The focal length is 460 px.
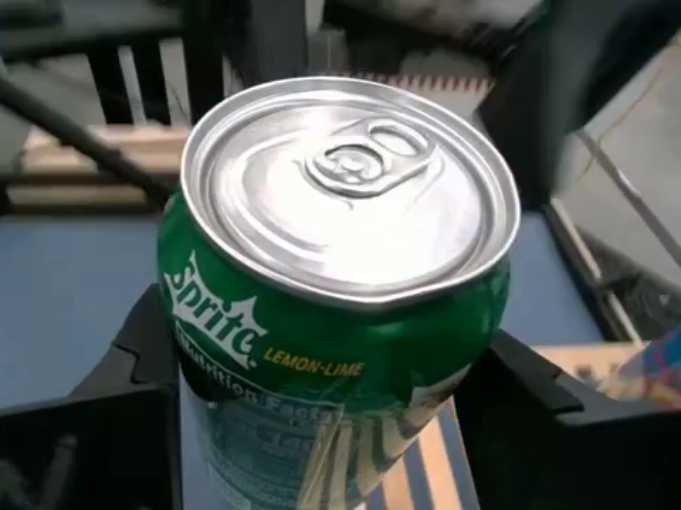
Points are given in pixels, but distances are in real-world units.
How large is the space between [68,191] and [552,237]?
64.1cm

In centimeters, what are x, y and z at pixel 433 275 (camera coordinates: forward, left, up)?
(6.8, -1.3, -0.3)

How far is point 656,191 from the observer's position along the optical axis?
2114 millimetres

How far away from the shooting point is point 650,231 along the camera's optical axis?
194.6 cm

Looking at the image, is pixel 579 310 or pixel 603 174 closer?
pixel 579 310

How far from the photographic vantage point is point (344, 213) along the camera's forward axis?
0.238 ft

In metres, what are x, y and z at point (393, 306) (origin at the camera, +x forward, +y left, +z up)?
(0.065, -0.007, -0.007)

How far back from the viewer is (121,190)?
22.14 inches

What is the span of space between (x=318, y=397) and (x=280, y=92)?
0.06 metres

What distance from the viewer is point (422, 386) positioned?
0.07 metres

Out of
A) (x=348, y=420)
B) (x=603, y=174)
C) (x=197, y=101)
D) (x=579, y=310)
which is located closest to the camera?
(x=348, y=420)

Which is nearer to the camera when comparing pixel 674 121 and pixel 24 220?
pixel 24 220

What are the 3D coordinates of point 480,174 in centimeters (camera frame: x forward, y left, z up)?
(8.3, -2.4, 1.4)

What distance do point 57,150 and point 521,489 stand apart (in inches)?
26.87

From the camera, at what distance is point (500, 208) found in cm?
7.9

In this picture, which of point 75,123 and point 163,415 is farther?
point 75,123

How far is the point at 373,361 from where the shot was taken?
6.8 cm

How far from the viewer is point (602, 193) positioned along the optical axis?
205.6cm

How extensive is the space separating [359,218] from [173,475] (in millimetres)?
46

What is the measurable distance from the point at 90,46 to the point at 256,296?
83.1cm

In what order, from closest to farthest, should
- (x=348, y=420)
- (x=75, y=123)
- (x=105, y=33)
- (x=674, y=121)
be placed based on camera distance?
(x=348, y=420)
(x=75, y=123)
(x=105, y=33)
(x=674, y=121)

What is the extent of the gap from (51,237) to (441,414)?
1.574ft

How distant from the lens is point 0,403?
392 mm
